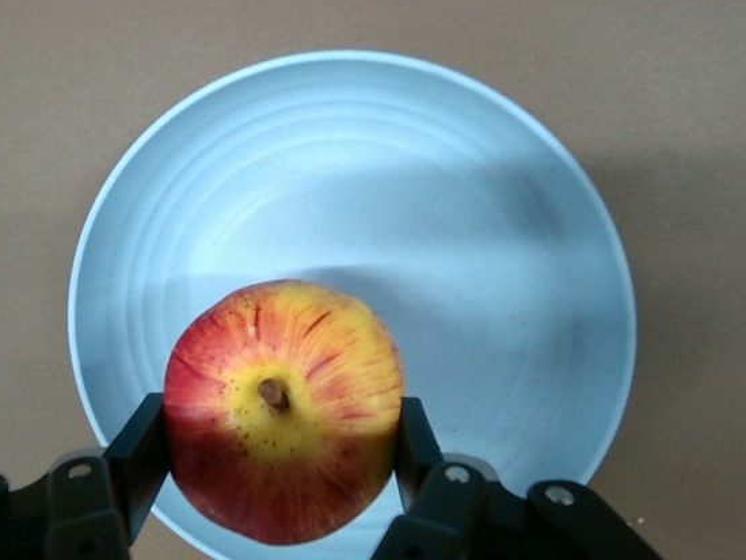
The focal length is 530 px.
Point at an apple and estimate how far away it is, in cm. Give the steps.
Location: (286, 384)
Edge pixels: (164, 412), (399, 412)
Apparent size = 399 - 164 = 235 px
Real size ≈ 6.4 cm
Depth = focal length · real size / apparent size = 530 · 6.4 / 235 = 14.4 cm
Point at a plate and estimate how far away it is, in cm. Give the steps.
Location: (376, 176)
Edge pixels: (82, 228), (632, 294)
Apparent size = √((632 - 82)² + (294 - 228)²) = 554 px
Real size ≈ 18.9 cm
Depth = focal length · real size / apparent size = 530 · 18.9 / 554 = 18.1 cm
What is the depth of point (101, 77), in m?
0.208
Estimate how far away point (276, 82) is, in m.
0.180
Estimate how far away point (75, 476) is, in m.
0.110
